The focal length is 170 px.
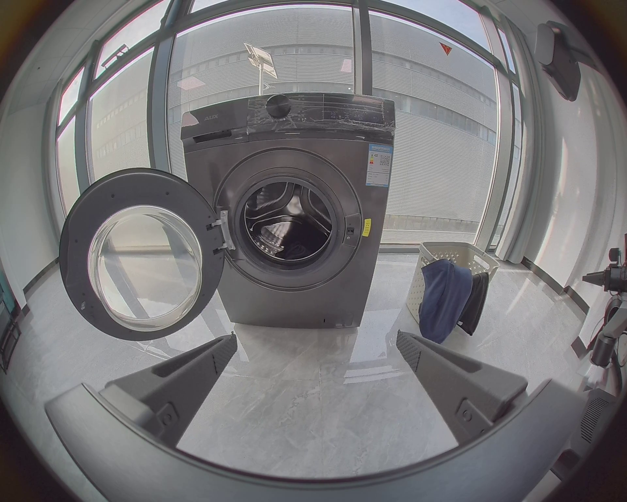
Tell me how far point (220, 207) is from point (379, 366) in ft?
2.59

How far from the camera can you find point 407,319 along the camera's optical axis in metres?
0.74

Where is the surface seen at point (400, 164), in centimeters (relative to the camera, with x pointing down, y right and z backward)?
(-64.3, 65.3, -110.0)

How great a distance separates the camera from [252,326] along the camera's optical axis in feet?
2.36

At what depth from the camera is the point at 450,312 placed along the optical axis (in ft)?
1.67

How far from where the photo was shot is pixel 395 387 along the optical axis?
46.5cm

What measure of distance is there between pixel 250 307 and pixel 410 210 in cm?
136.2

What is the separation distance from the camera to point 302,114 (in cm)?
34.0

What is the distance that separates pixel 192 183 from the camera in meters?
0.42

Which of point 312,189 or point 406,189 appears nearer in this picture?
point 312,189

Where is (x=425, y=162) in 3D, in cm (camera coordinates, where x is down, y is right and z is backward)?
(-68.4, 87.6, -108.4)

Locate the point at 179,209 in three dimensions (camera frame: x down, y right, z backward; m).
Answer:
(-0.101, -0.329, -0.347)

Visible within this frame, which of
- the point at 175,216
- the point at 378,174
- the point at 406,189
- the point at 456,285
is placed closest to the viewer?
the point at 175,216

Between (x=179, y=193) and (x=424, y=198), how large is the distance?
1.56 metres

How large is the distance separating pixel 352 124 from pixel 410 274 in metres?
1.07

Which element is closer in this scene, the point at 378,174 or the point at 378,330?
the point at 378,174

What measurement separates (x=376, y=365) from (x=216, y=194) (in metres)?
0.81

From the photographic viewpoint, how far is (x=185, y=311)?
34.7cm

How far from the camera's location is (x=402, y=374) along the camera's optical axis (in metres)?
0.51

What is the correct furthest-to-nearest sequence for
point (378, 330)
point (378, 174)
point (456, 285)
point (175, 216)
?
1. point (378, 330)
2. point (456, 285)
3. point (378, 174)
4. point (175, 216)

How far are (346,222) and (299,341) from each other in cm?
52.4

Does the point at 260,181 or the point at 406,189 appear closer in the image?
the point at 260,181

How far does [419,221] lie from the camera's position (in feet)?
4.34
